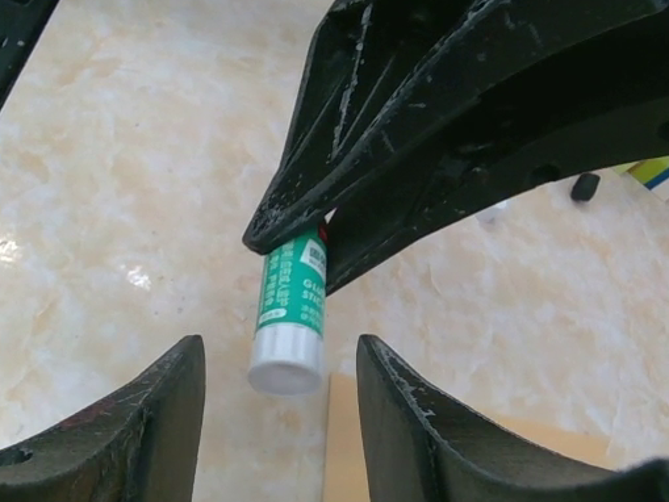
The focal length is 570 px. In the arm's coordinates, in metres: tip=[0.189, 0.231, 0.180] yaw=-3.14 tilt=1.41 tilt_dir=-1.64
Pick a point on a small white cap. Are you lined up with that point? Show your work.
Small white cap: pixel (285, 368)
Where the gripper would land if it went straight down: (281, 351)
Error right in the picture ≈ 0.001 m
Error up in the picture ≈ -0.006 m
Picture right, in the arm's axes = (cos(yaw), sin(yaw)) = (cos(-3.14), sin(-3.14)) = (-1.000, -0.002)
Picture up, in the arm's axes = (-sin(yaw), cos(yaw)) = (0.002, -1.000)
Move = error right × picture right + error up × picture up = 0.001 × (-1.000, -0.002) + (-0.006) × (0.002, -1.000) = (-0.001, 0.006) m
Target = tip + move = (0.189, 0.231) + (-0.001, 0.006) = (0.188, 0.237) m
Distance to move = √((-0.001)² + 0.006²) = 0.006 m
Lined up (within 0.02 m)? 0.006 < 0.02, so yes
